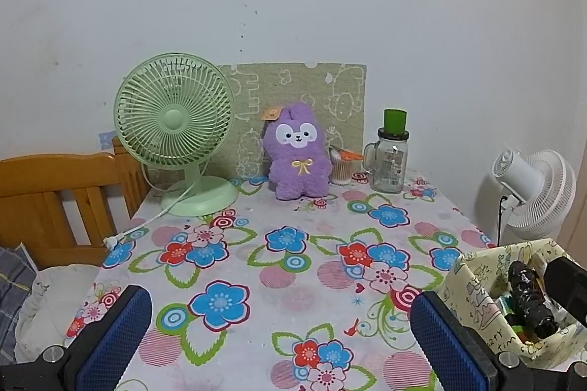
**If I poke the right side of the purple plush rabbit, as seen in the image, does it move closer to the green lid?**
No

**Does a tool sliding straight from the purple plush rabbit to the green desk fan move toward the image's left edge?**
Yes

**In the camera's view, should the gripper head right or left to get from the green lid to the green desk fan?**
Left

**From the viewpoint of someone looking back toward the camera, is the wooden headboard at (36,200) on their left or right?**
Right

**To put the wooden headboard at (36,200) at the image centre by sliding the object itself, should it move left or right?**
Right

